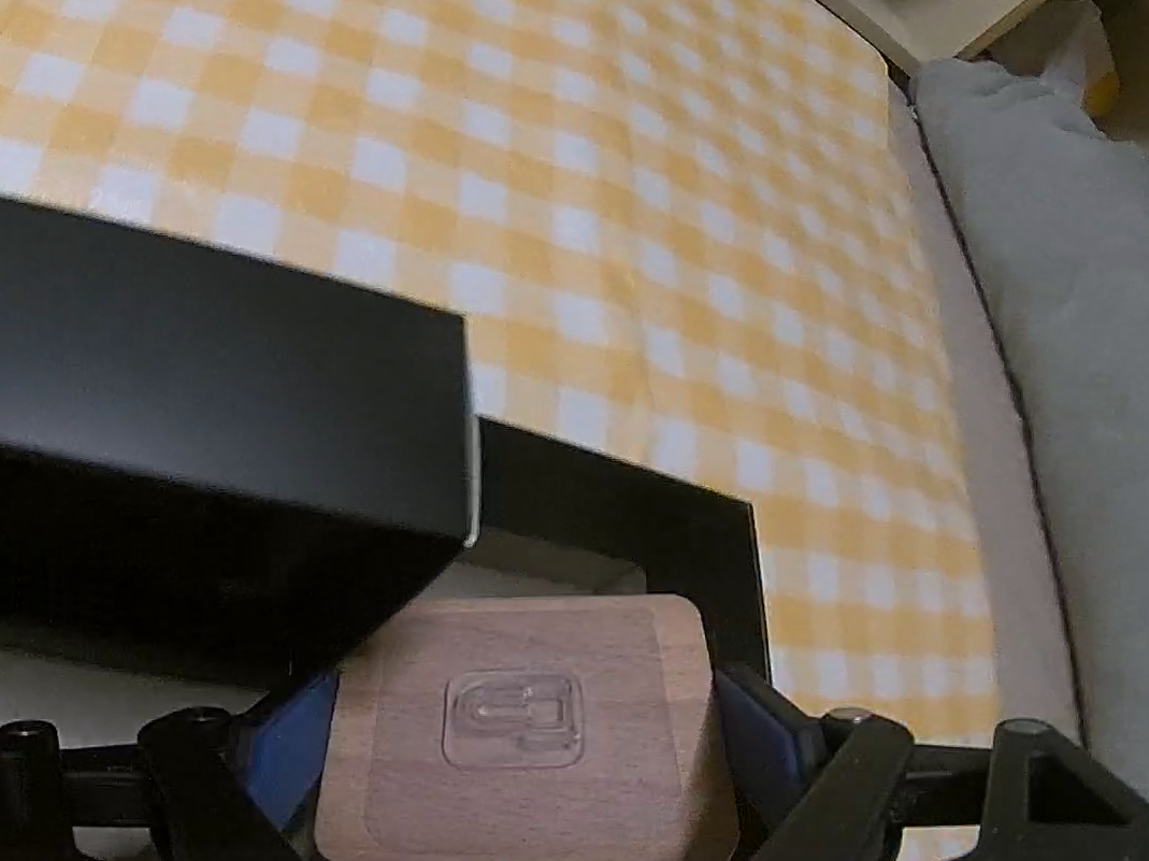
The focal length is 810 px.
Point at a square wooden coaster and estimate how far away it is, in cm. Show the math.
Location: (537, 745)
Edges: (326, 750), (720, 743)
Size in pixels = √((720 − 326)² + (750 − 743)²) = 394 px
Actual size ≈ 6.5 cm
Distance from the camera = focal length × actual size / size in pixels = 810 × 6.5 / 394 = 13.4 cm
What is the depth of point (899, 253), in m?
0.44
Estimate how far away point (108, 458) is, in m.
0.09
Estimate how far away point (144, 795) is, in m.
0.09
